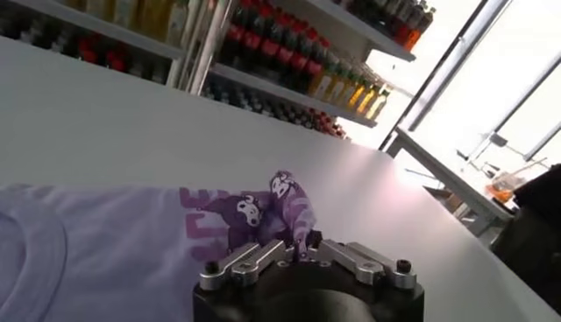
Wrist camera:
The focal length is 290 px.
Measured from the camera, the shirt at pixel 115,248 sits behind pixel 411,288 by 2.4 inches.
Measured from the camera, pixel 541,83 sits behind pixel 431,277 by 96.9 inches.
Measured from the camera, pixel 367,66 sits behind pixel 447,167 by 16.4 inches.
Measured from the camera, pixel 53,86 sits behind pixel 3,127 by 3.3 inches.
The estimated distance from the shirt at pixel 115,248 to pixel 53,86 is 10.2 inches.
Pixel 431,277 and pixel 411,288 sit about 12.6 inches from each other.
